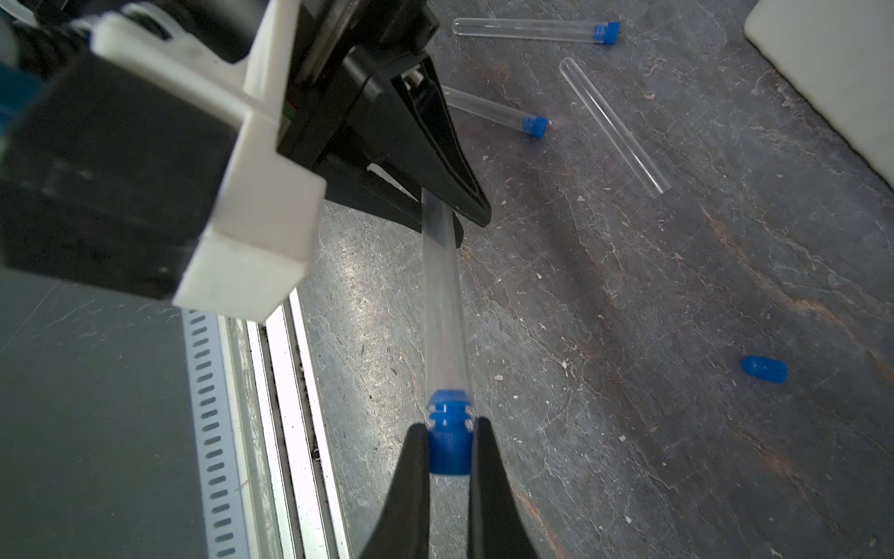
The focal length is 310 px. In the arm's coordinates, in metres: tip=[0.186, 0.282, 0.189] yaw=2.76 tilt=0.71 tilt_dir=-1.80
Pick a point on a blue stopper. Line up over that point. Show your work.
Blue stopper: pixel (450, 439)
Going straight down, the gripper lands at: (442, 449)
Offset right in the image ~ 0.004 m
Offset up in the image ~ 0.005 m
Image right, in the arm's axes = (cos(yaw), sin(yaw)) = (cos(2.76), sin(2.76)) = (-0.928, 0.372)
Image up, in the arm's axes = (-sin(yaw), cos(yaw)) = (-0.372, -0.928)
Move = offset right * image right + offset up * image up = 0.004 * (-0.928, 0.372) + 0.005 * (-0.372, -0.928) = (-0.006, -0.003) m
Goal = tip + move = (0.186, 0.282) + (-0.006, -0.003) = (0.180, 0.279) m
Distance to move = sqrt((-0.006)**2 + (-0.003)**2) = 0.007 m
Already lined up (within 0.02 m)? 0.007 < 0.02, so yes
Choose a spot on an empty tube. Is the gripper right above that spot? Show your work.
Empty tube: pixel (613, 128)
Going straight down, the gripper lands at: (442, 449)
Offset right in the image ~ 0.138 m
Offset up in the image ~ 0.215 m
Image right, in the arm's axes = (cos(yaw), sin(yaw)) = (cos(2.76), sin(2.76)) = (-0.928, 0.372)
Image up, in the arm's axes = (-sin(yaw), cos(yaw)) = (-0.372, -0.928)
Move = offset right * image right + offset up * image up = 0.138 * (-0.928, 0.372) + 0.215 * (-0.372, -0.928) = (-0.208, -0.148) m
Goal = tip + move = (0.186, 0.282) + (-0.208, -0.148) = (-0.022, 0.134) m
Distance to move = sqrt((-0.208)**2 + (-0.148)**2) = 0.255 m
Lined up (within 0.02 m)? 0.255 >= 0.02, so no
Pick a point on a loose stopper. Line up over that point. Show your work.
Loose stopper: pixel (763, 370)
Going straight down, the gripper lands at: (442, 449)
Offset right in the image ~ 0.217 m
Offset up in the image ~ 0.016 m
Image right, in the arm's axes = (cos(yaw), sin(yaw)) = (cos(2.76), sin(2.76)) = (-0.928, 0.372)
Image up, in the arm's axes = (-sin(yaw), cos(yaw)) = (-0.372, -0.928)
Move = offset right * image right + offset up * image up = 0.217 * (-0.928, 0.372) + 0.016 * (-0.372, -0.928) = (-0.207, 0.066) m
Goal = tip + move = (0.186, 0.282) + (-0.207, 0.066) = (-0.021, 0.348) m
Distance to move = sqrt((-0.207)**2 + 0.066**2) = 0.217 m
Already lined up (within 0.02 m)? 0.217 >= 0.02, so no
